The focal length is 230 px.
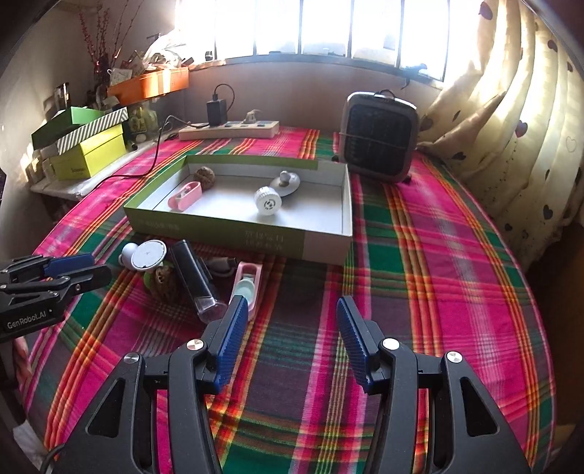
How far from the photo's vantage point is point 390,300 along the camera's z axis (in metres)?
0.169

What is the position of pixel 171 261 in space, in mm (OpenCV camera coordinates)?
(-96, 14, 165)

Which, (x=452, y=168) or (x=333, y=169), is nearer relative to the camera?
(x=333, y=169)

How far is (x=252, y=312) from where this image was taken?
0.492ft

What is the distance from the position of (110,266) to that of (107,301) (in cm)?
4.8

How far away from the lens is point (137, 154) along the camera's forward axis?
44.6cm

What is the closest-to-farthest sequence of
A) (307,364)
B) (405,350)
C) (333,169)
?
(405,350) → (307,364) → (333,169)

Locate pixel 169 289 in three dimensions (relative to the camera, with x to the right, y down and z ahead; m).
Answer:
(-0.091, 0.034, 0.150)

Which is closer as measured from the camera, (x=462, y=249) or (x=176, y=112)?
(x=462, y=249)

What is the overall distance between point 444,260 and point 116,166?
658 millimetres

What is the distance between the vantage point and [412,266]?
0.197 metres

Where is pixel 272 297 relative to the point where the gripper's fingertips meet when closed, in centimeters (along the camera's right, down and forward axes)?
(-1.5, 0.4, 4.2)

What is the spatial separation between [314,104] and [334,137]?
0.489 feet

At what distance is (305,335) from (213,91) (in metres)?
0.738

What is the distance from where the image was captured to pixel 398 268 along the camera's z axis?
195 mm

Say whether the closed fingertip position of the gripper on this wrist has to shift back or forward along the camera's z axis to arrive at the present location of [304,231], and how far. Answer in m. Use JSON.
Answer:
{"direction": "forward", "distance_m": 0.046}

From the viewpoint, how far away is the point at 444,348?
133mm

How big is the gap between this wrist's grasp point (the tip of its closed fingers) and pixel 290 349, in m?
0.036

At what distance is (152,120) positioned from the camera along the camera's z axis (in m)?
0.497

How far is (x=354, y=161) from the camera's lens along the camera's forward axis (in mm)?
316

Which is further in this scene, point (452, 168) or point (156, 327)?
point (452, 168)

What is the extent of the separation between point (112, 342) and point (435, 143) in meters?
0.669

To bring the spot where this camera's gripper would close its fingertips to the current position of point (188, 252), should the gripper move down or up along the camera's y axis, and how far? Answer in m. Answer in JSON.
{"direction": "up", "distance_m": 0.030}

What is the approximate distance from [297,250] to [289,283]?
0.096 feet

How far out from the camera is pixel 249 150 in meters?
0.396

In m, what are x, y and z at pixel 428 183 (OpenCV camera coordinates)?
(0.252, -0.112, 0.345)

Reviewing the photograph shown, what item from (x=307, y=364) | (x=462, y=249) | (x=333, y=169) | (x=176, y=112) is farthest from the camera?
(x=176, y=112)
